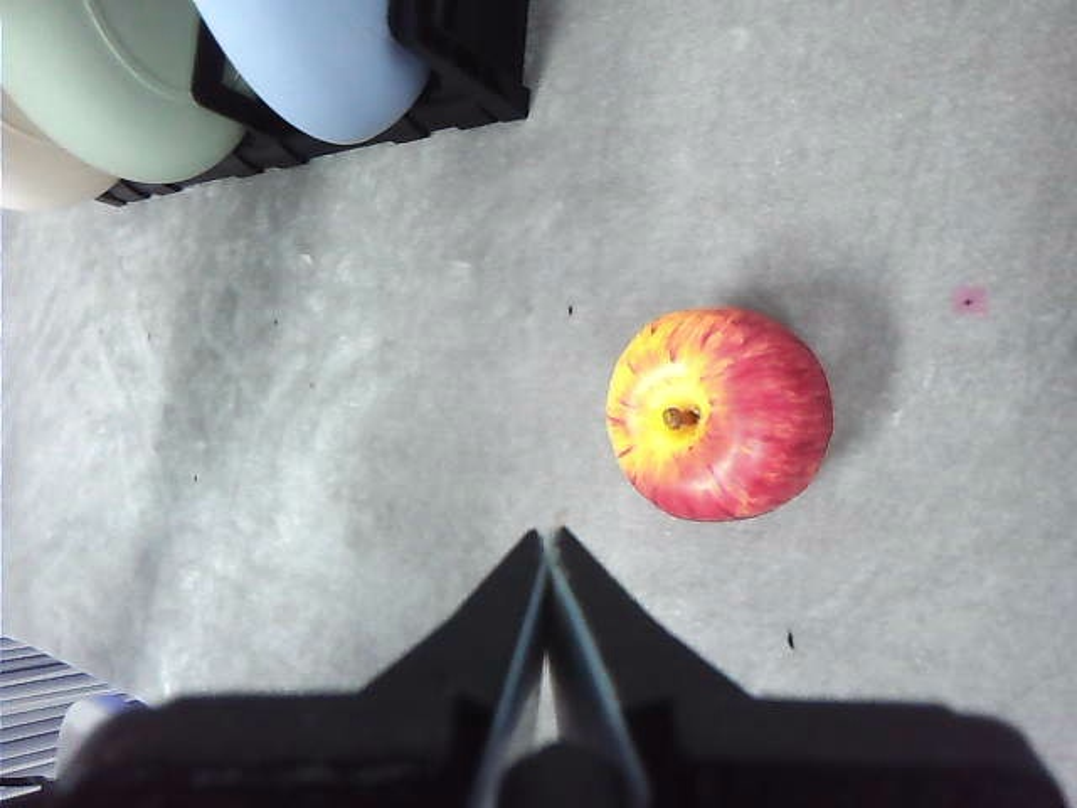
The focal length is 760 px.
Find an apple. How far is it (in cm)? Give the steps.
Pixel: (719, 411)
Edge pixels: (606, 414), (832, 414)
Apparent span = 832 - 606 = 226 px
Real span ≈ 7.3 cm
Distance from the camera = focal length · real span / apparent span = 760 · 7.3 / 226 = 24.5 cm
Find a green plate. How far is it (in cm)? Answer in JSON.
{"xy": [95, 68], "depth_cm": 35.0}
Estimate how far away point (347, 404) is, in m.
0.428
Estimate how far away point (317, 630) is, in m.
0.423
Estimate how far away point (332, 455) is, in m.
0.430
